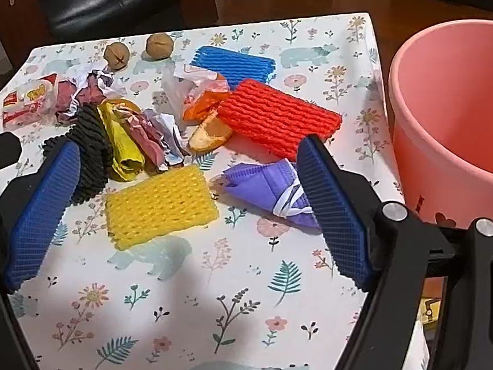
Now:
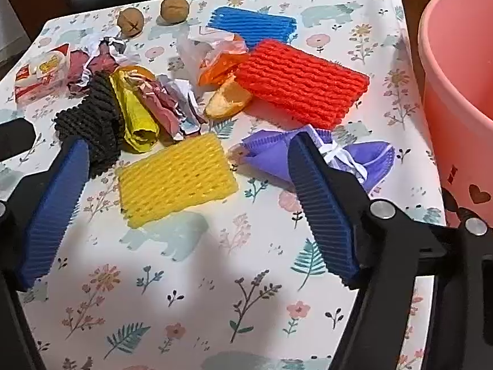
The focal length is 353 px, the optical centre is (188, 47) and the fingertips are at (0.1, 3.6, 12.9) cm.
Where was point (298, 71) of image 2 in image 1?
[276, 109]
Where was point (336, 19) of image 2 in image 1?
[313, 61]
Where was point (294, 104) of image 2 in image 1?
[271, 139]
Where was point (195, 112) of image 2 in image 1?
[179, 145]
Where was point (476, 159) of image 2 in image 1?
[441, 190]
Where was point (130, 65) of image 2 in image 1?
[117, 98]
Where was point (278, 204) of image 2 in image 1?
[256, 230]
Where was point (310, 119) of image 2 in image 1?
[286, 154]
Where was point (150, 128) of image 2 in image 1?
[137, 158]
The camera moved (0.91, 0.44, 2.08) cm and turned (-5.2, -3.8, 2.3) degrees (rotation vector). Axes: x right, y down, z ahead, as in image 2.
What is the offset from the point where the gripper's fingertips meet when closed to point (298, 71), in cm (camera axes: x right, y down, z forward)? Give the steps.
Same point in image 1: (276, 109)
Lens distortion: small
Corrected for the turn = (276, 109) rotated by (5.2, 3.8, -2.3) degrees = (302, 73)
Shift in x = 302 - 298 = 4 px, too small to triangulate
Depth ≈ 25.8 cm
Right of the camera ≈ 8.4 cm
Down from the camera ≈ 1.8 cm
Offset = (right, down, depth) - fingertips = (8.4, 1.8, 25.8) - (0.1, 3.6, 12.9) = (8.3, -1.8, 12.9) cm
Is that point where the fingertips would close? no
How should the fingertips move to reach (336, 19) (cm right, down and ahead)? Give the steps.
Same point in image 1: (313, 61)
Lens distortion: too large to triangulate
Depth ≈ 33.8 cm
Right of the camera ≈ 15.3 cm
Down from the camera ≈ -2.9 cm
Offset = (right, down, depth) - fingertips = (15.3, -2.9, 33.8) - (0.1, 3.6, 12.9) = (15.2, -6.5, 20.9) cm
Is that point where the fingertips would close? no
